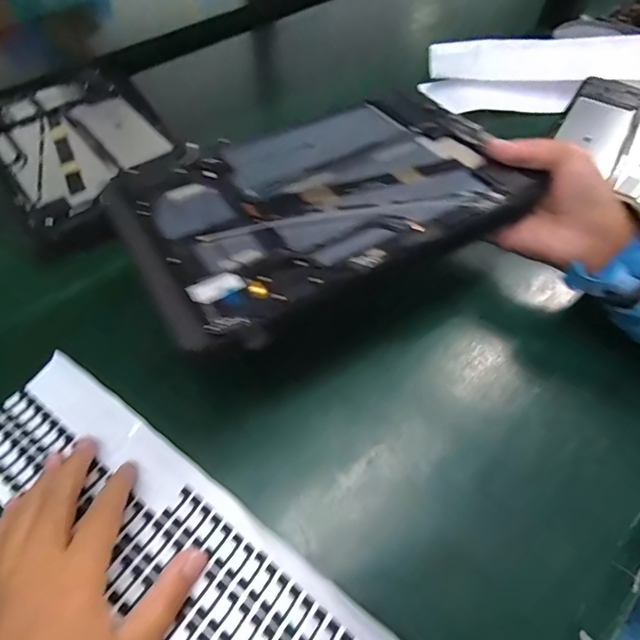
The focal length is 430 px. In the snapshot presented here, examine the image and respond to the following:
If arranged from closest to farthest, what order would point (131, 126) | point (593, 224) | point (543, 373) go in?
point (593, 224)
point (543, 373)
point (131, 126)

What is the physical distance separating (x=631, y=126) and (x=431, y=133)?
24.9 centimetres

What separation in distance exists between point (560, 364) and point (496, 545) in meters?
0.14

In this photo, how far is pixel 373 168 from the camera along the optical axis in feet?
0.92

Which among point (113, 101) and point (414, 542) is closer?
point (414, 542)

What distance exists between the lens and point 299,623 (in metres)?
0.21

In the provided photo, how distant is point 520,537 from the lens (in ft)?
0.78

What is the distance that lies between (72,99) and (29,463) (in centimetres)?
38.3

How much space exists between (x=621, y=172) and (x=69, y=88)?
54.9 centimetres

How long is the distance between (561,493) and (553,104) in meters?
0.41

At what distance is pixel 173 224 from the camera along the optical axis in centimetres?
24.3

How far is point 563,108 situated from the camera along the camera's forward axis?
463 mm

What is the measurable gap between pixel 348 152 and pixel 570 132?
30.6 centimetres

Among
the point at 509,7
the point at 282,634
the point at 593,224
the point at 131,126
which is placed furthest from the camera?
the point at 509,7

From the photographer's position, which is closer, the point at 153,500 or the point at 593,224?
the point at 153,500

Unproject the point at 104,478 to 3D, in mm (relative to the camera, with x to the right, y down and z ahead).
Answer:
(-124, 92, 247)

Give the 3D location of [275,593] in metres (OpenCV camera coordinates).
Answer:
(-0.023, 0.140, 0.218)

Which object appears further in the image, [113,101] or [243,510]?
[113,101]

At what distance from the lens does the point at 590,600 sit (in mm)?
220

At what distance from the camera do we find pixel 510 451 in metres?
0.27

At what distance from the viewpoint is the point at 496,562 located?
23.0 cm

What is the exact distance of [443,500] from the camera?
249 mm

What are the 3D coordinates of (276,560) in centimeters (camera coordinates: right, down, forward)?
(-2.3, 12.7, 22.5)
